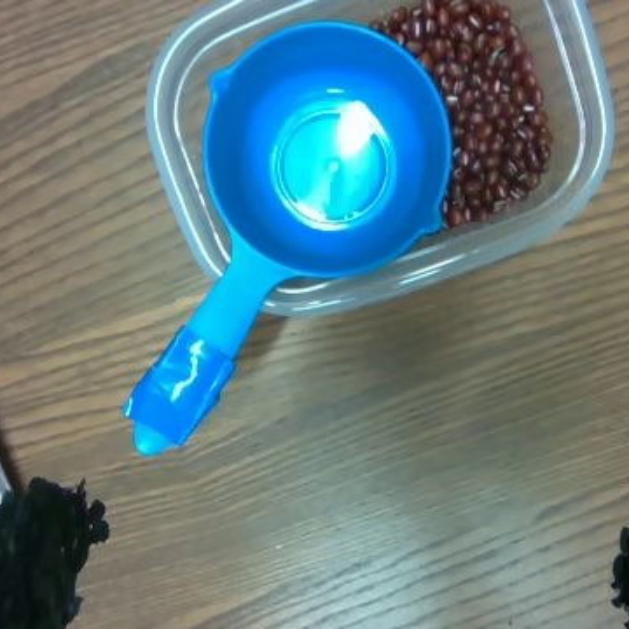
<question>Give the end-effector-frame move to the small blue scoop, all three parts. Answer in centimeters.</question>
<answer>1.5 centimeters left, 4.6 centimeters up and 16.0 centimeters forward in the gripper frame.</answer>
